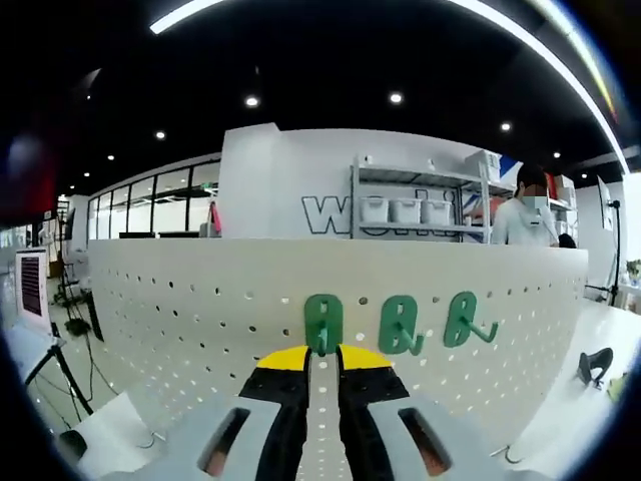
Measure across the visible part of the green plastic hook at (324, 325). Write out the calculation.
Physical span ≈ 2.5 cm
Opposite edges: (304, 325), (343, 325)
Span in the image = 343 - 304 = 39 px
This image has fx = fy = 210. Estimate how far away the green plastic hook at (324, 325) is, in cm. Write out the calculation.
Distance = focal length * physical span / span in the image = 210 * 2.5 / 39 = 13.5 cm
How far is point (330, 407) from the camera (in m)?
0.140
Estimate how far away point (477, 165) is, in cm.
201.0
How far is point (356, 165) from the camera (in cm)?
188.8
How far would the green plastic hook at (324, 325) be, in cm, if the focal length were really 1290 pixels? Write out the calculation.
Distance = focal length * physical span / span in the image = 1290 * 2.5 / 39 = 82.7 cm
